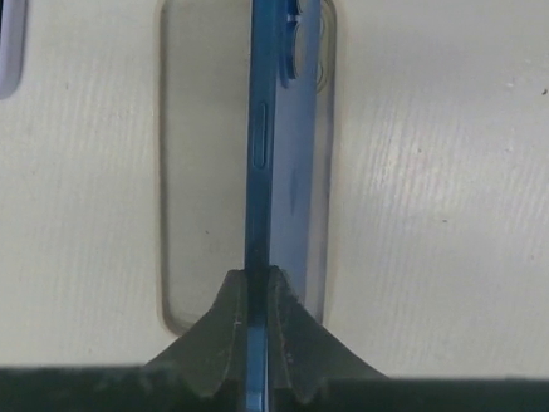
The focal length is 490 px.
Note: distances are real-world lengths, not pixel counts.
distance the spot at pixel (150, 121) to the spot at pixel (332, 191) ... 8.4 cm
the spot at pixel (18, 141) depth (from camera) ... 21.8 cm
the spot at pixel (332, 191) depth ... 20.8 cm
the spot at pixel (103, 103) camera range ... 21.2 cm
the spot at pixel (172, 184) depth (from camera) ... 21.5 cm
